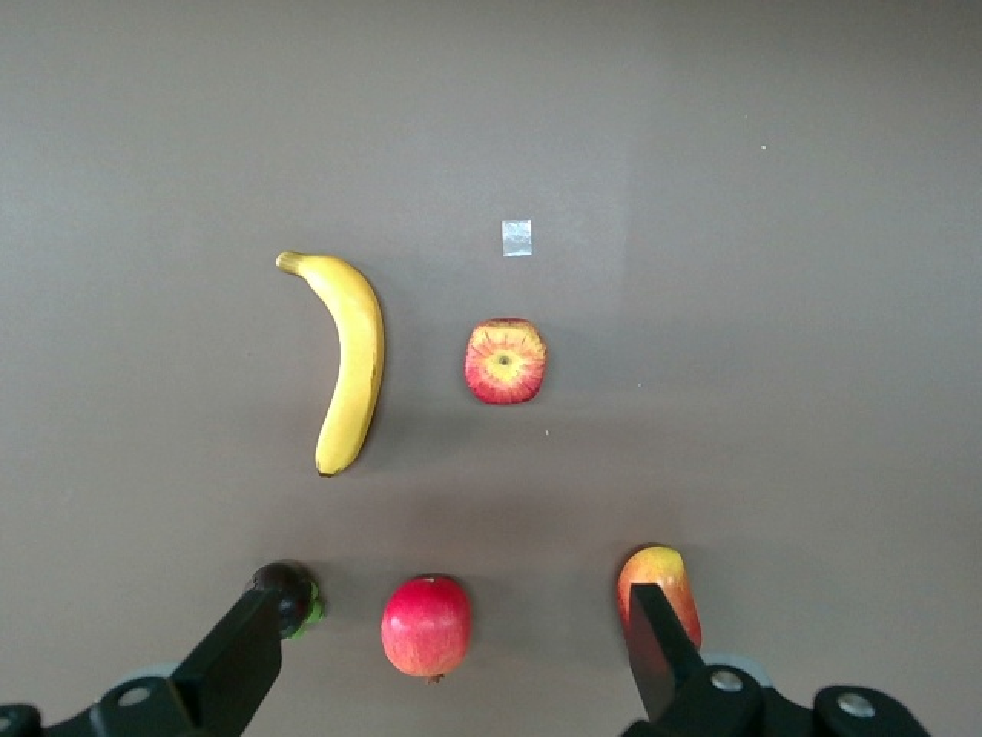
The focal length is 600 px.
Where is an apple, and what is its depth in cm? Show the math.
Position in the image: (507, 349)
Edge pixels: (506, 318), (506, 403)
Apparent span = 403 - 318 = 85 px
True span ≈ 6.5 cm
Distance from the camera = focal length * true span / apparent span = 600 * 6.5 / 85 = 45.9 cm
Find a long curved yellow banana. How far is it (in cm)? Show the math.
Position in the image: (332, 277)
Edge pixels: (322, 256), (360, 448)
Apparent span = sqrt((360 - 322)^2 + (448 - 256)^2) = 196 px
True span ≈ 16.2 cm
Distance from the camera = focal length * true span / apparent span = 600 * 16.2 / 196 = 49.6 cm
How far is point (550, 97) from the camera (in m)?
0.48
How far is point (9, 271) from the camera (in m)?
0.51
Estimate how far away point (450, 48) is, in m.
0.48
